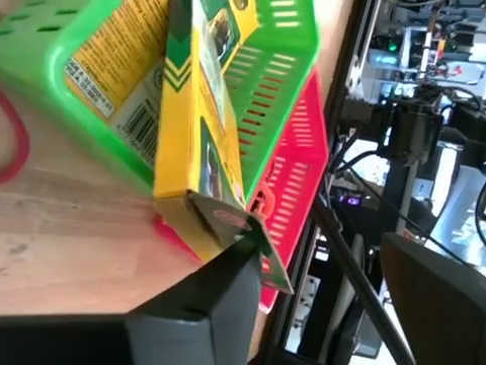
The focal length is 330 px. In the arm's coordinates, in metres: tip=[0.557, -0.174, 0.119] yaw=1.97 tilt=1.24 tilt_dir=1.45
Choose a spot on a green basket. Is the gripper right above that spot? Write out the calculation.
Green basket: pixel (271, 65)
Where the gripper would land: (73, 160)
Gap right in the picture ≈ 0.118 m
Gap up in the picture ≈ -0.010 m, ignoring height (the point only appears above the landing spot because of the viewpoint)
Picture right, in the arm's axes = (cos(yaw), sin(yaw)) = (cos(1.97), sin(1.97)) = (-0.389, 0.921)
Picture up, in the arm's axes = (-sin(yaw), cos(yaw)) = (-0.921, -0.389)
Move = gap right × picture right + gap up × picture up = 0.118 × (-0.389, 0.921) + (-0.010) × (-0.921, -0.389) = (-0.037, 0.113) m
New position = tip + move = (0.557, -0.174) + (-0.037, 0.113) = (0.520, -0.061) m
Length of the move = √((-0.037)² + 0.113²) = 0.119 m
Lined up (within 0.02 m)? 0.119 ≥ 0.02, so no
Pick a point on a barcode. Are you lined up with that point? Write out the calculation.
Barcode: pixel (141, 127)
Where the gripper would land: (73, 160)
Gap right in the picture ≈ 0.020 m
Gap up in the picture ≈ 0.010 m
Picture right, in the arm's axes = (cos(yaw), sin(yaw)) = (cos(1.97), sin(1.97)) = (-0.389, 0.921)
Picture up, in the arm's axes = (-sin(yaw), cos(yaw)) = (-0.921, -0.389)
Move = gap right × picture right + gap up × picture up = 0.020 × (-0.389, 0.921) + 0.010 × (-0.921, -0.389) = (-0.017, 0.015) m
New position = tip + move = (0.557, -0.174) + (-0.017, 0.015) = (0.540, -0.159) m
Length of the move = √((-0.017)² + 0.015²) = 0.023 m
Lined up (within 0.02 m)? 0.023 ≥ 0.02, so no
